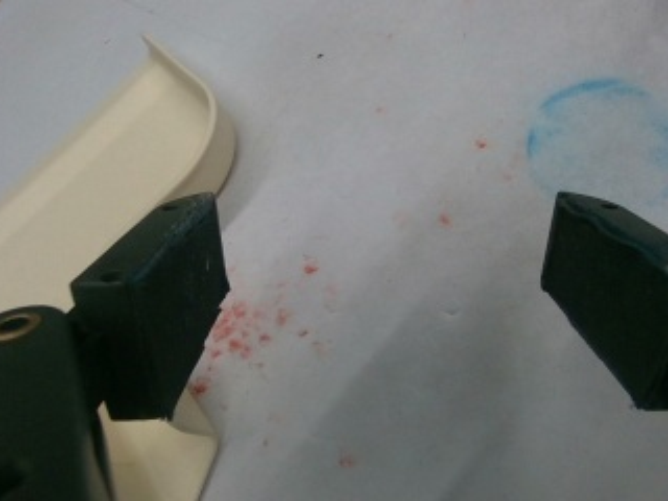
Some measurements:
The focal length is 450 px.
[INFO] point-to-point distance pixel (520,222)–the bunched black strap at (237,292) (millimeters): can't see any bunched black strap
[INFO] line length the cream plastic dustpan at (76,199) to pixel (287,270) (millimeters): 114
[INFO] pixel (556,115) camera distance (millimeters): 141
